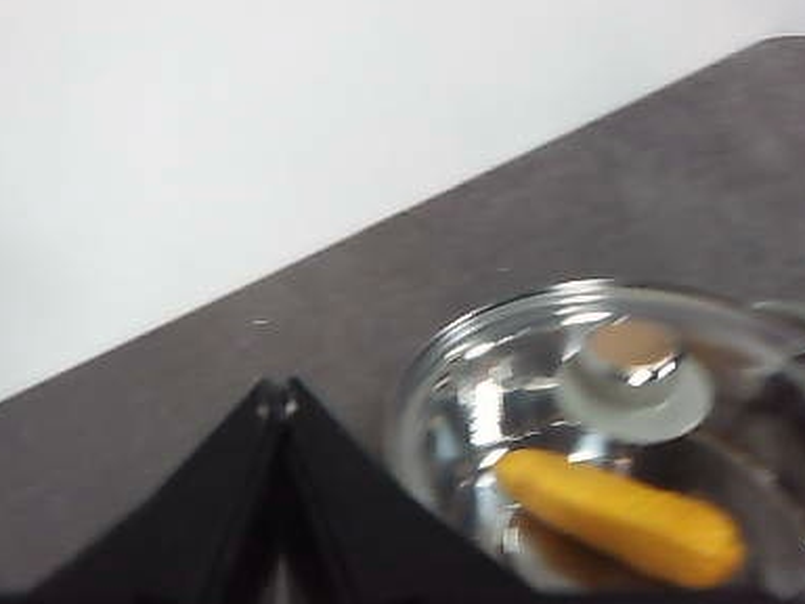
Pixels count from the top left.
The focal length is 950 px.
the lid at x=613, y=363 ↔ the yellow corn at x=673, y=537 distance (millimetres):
109
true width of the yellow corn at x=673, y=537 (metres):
0.04
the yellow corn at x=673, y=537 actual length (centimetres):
13
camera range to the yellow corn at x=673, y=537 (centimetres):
48
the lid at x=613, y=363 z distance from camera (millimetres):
447
